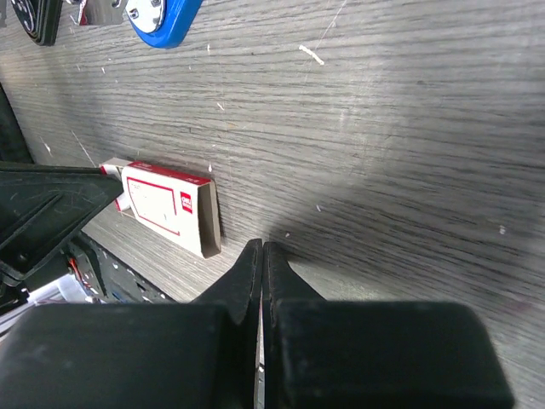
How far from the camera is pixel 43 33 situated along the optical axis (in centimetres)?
20.9

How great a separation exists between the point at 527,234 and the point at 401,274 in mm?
38

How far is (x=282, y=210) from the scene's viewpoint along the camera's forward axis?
0.136 meters

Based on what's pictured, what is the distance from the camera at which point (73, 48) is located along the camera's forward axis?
20.4 cm

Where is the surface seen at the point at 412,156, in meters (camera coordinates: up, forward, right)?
(0.014, 0.091, 0.039)

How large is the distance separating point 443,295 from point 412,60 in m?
0.069

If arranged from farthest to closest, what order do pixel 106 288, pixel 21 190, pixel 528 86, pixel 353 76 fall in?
pixel 106 288
pixel 21 190
pixel 353 76
pixel 528 86

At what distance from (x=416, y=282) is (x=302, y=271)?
49 mm

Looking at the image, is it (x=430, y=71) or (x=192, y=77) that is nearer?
(x=430, y=71)

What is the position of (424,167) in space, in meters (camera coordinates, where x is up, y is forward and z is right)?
(0.011, 0.090, 0.042)

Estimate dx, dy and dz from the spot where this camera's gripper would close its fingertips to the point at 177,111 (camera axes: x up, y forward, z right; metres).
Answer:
(0.063, 0.007, -0.040)

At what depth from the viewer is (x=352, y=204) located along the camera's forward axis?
0.111 meters

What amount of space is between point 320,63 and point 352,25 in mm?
14

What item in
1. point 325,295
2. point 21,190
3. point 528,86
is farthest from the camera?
point 21,190

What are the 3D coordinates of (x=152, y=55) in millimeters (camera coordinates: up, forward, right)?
(70, 152, -53)

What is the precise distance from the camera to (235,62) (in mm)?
120

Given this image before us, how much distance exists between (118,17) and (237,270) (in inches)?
3.88

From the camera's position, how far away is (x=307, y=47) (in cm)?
9.9

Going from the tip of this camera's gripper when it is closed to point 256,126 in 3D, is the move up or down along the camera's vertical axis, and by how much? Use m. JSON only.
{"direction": "up", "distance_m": 0.049}

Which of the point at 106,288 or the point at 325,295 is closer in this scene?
the point at 325,295

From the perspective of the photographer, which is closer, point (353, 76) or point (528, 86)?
point (528, 86)

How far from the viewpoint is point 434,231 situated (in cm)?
9.6

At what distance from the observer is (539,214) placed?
76mm

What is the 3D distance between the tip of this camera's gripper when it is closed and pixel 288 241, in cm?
1.4

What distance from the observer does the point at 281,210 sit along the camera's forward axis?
5.37 inches

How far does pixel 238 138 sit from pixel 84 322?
11.1cm

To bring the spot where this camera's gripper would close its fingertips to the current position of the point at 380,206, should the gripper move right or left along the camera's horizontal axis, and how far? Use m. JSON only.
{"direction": "right", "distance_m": 0.037}
